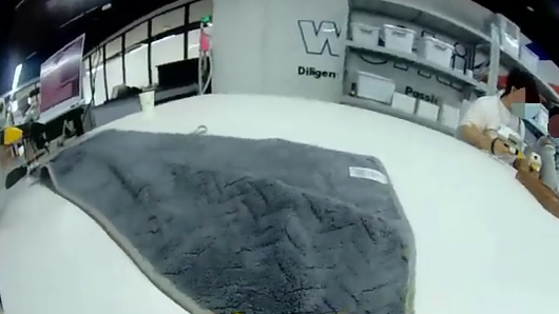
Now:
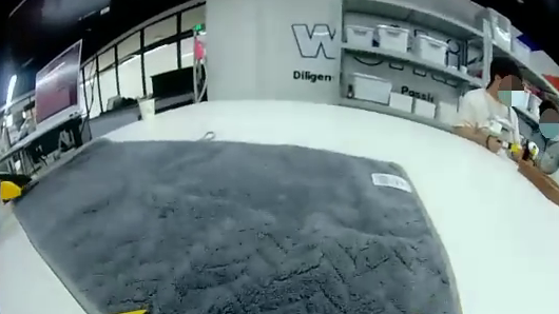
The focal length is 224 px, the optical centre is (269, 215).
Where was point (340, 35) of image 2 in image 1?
[345, 32]
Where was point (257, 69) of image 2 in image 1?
[262, 63]
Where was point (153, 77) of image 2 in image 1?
[159, 67]
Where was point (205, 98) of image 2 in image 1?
[209, 90]
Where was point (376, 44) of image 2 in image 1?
[381, 44]
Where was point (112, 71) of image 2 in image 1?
[118, 59]
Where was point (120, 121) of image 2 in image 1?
[122, 111]
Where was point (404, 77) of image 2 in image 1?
[408, 78]
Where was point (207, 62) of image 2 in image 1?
[212, 55]
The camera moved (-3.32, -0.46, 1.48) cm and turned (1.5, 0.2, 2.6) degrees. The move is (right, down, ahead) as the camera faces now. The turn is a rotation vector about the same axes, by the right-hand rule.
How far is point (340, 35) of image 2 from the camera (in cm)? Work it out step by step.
Match in image 1: (345, 32)
Lens distortion: too large to triangulate
Depth ≈ 183.9 cm
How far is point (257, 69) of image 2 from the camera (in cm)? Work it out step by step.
Match in image 1: (262, 63)
Lens distortion: too large to triangulate
Depth ≈ 232.9 cm
